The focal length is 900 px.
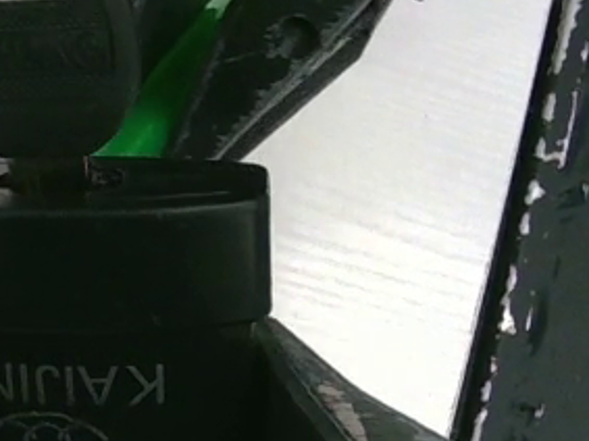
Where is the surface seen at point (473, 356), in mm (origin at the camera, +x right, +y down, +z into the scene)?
(59, 48, 334)

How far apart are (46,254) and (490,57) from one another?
11.16 inches

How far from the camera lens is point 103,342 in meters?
0.11

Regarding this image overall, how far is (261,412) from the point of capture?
0.412ft

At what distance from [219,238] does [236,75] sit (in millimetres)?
60

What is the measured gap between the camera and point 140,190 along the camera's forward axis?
113 millimetres

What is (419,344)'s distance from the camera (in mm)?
330

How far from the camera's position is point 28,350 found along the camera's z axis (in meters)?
0.11

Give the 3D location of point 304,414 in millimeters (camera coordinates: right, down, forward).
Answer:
(1, 22, 105)

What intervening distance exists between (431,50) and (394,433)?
0.28 meters

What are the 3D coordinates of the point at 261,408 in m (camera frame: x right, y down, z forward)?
(-0.005, 0.026, 0.126)

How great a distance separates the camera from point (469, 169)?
1.147ft

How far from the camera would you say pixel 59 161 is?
0.11 metres

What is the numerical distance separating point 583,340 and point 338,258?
0.286 feet

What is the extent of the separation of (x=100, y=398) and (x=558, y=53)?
293 mm

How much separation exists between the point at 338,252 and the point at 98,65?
23.0 cm

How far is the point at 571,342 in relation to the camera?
33.8 centimetres

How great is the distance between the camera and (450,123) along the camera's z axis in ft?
1.16
